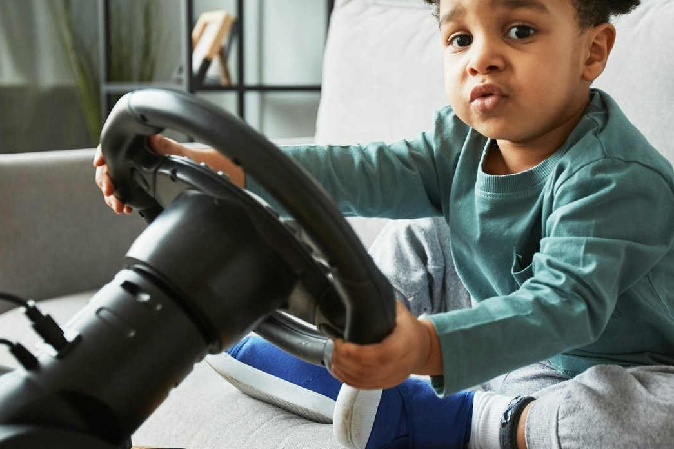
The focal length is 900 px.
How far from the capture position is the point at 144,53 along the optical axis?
278cm

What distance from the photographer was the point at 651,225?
87cm

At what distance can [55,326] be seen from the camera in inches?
23.1

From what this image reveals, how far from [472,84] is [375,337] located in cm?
42

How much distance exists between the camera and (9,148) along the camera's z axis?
2702 millimetres

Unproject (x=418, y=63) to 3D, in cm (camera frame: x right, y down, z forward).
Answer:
(15, -29, 159)

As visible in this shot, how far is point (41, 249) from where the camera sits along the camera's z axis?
158cm

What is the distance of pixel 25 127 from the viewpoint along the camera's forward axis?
2714mm

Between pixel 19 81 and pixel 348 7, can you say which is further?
pixel 19 81

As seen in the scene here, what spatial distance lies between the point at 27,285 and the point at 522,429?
38.9 inches

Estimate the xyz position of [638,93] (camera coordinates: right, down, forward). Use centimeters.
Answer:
(43, -19, 126)

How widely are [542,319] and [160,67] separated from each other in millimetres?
2386

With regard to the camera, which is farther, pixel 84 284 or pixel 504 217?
pixel 84 284

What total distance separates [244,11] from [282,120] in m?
0.37

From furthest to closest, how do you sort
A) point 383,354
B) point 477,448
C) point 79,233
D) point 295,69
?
point 295,69 → point 79,233 → point 477,448 → point 383,354

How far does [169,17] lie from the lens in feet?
9.64

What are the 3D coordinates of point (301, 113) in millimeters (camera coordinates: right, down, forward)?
(-104, -326, 2651)

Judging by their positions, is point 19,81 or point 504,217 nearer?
point 504,217

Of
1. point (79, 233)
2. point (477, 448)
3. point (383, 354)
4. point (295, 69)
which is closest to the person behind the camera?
point (383, 354)

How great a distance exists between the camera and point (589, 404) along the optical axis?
0.85m

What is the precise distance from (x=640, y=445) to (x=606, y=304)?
134mm

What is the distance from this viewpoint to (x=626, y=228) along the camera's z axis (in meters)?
0.85

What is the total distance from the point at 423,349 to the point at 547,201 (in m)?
0.32
